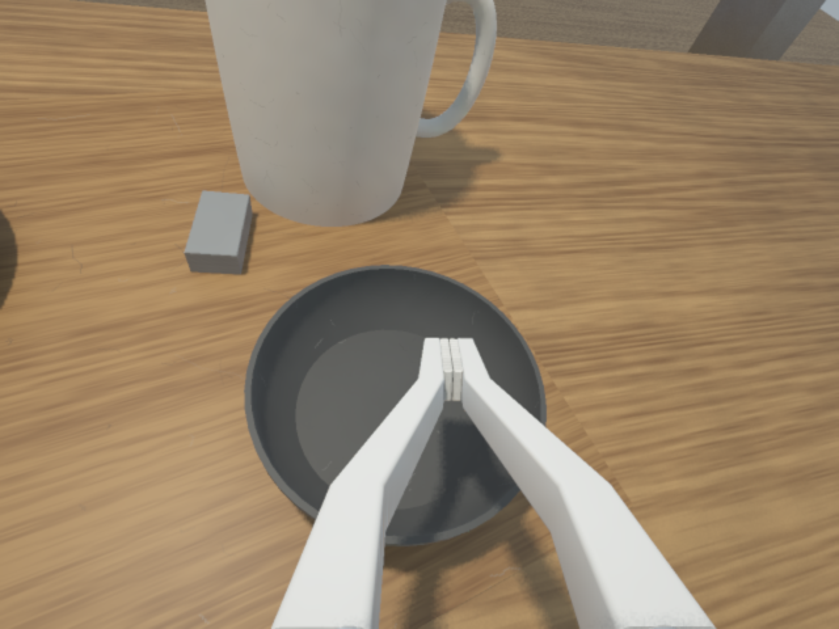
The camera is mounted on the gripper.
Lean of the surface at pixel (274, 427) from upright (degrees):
35
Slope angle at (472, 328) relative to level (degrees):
62
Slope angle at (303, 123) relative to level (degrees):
88
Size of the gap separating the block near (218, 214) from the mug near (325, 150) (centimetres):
0.7
